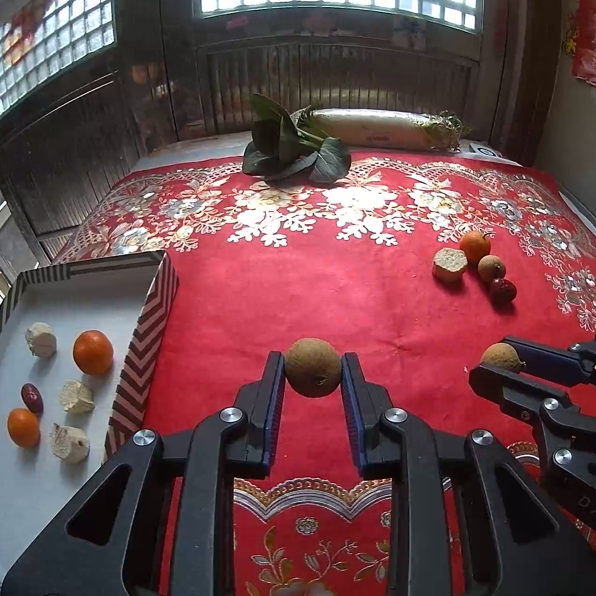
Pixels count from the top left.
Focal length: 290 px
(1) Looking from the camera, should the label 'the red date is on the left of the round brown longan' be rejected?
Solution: yes
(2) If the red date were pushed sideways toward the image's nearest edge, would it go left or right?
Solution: right
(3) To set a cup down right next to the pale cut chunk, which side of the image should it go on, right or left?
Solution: right
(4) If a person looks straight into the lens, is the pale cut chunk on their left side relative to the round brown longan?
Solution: yes
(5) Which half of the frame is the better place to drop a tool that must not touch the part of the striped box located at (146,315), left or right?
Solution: right
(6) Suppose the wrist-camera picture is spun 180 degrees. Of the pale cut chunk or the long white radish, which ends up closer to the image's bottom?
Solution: the long white radish
